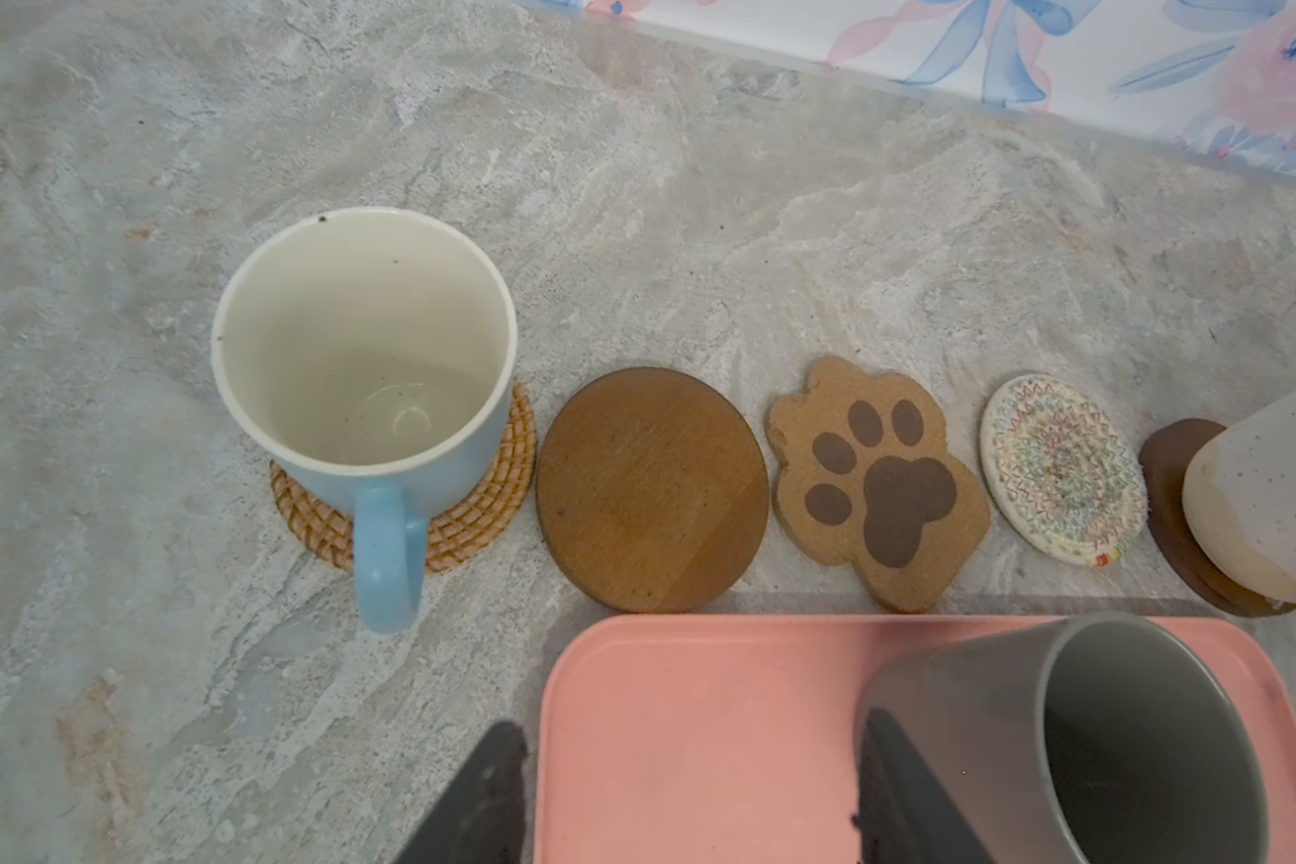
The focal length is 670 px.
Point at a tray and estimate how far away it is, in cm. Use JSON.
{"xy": [693, 845], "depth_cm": 25.8}
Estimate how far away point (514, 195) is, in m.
0.365
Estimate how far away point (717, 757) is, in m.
0.272
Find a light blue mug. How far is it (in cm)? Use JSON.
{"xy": [363, 346], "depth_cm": 25.9}
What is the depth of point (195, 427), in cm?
27.6
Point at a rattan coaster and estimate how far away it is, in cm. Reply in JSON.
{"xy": [475, 520], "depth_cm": 28.4}
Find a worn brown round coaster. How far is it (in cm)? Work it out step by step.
Pixel: (653, 478)
Endpoints: (652, 367), (652, 612)
Size in the image = 612 - 367 = 245 px
Physical size: about 10.6 cm
Distance = focal length * physical size / size in the image = 670 * 10.6 / 245 = 29.0 cm
